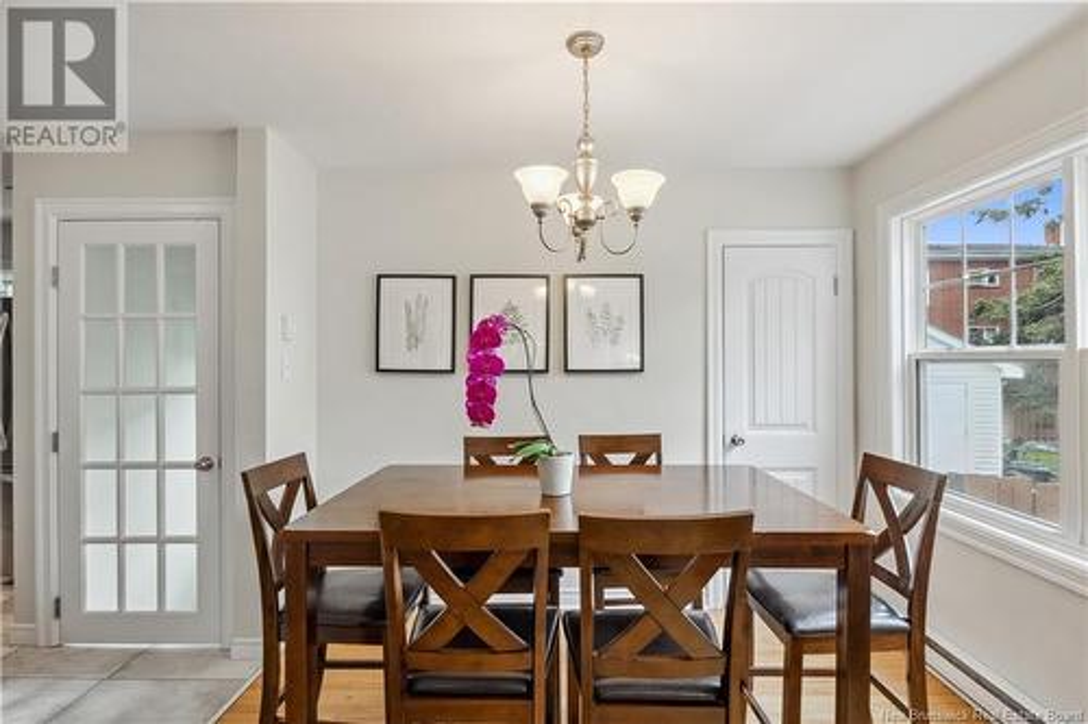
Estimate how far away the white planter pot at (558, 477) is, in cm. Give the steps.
Edge pixels: (556, 452), (556, 497)
Real size ≈ 14.7 cm
Size in the image = 497 − 452 = 45 px
Focal length ≈ 680 px
Depth = focal length × real size ÷ size in the image = 680 × 14.7 ÷ 45 = 222.1 cm
